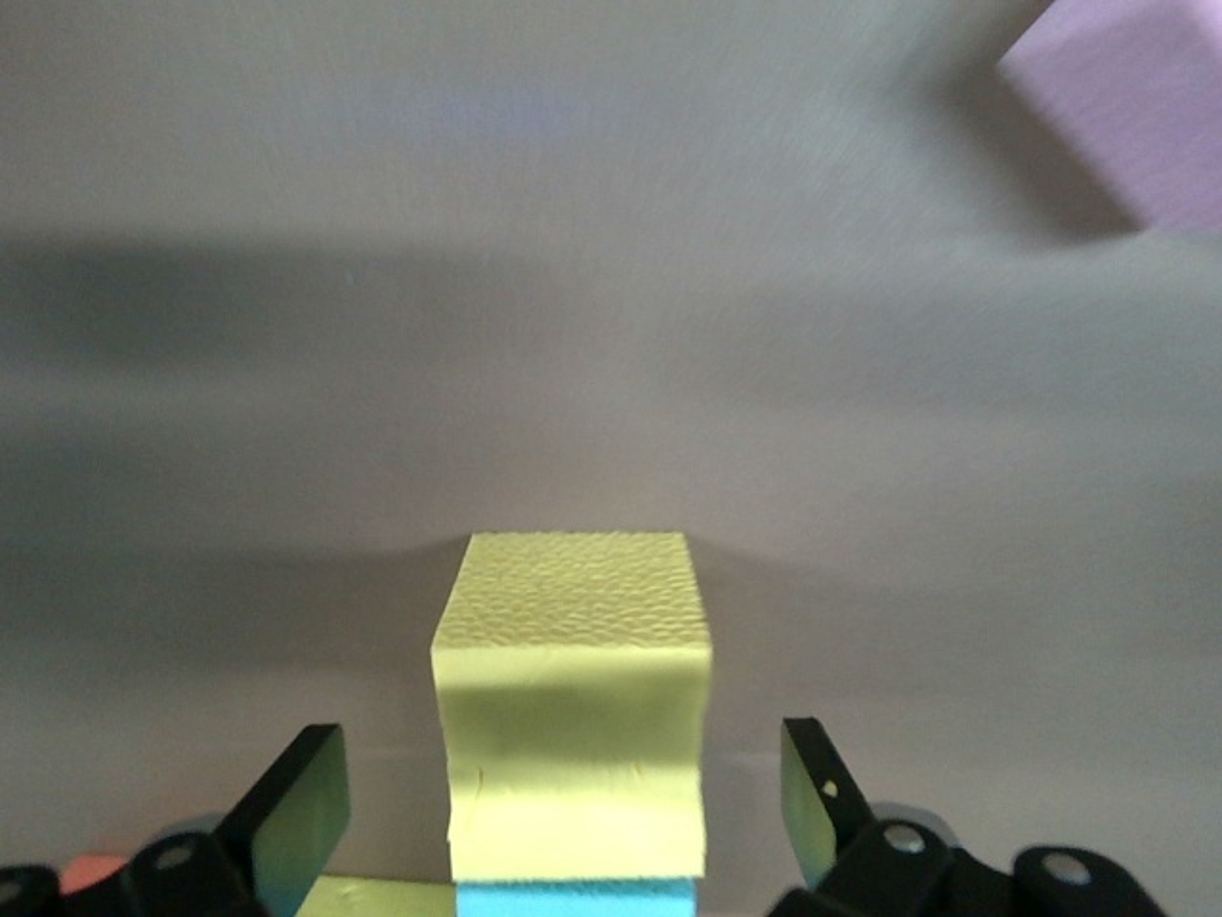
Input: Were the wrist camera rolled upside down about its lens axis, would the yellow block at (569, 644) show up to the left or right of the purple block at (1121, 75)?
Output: right
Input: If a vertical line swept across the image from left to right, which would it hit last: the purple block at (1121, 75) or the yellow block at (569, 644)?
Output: the purple block
